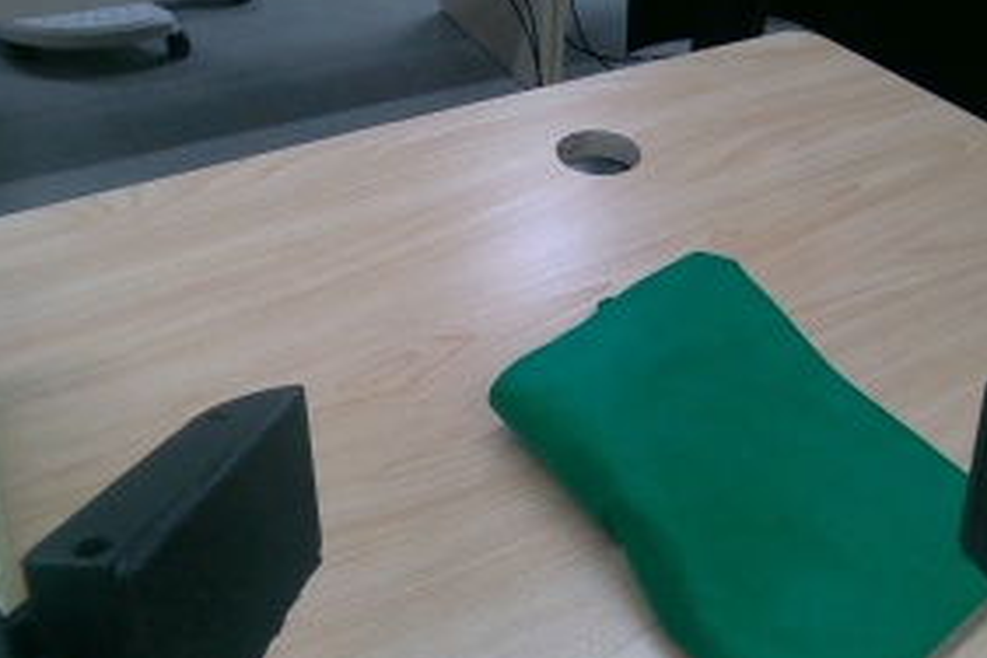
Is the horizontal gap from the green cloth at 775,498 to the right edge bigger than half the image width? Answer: no
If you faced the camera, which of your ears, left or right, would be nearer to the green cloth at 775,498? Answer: left
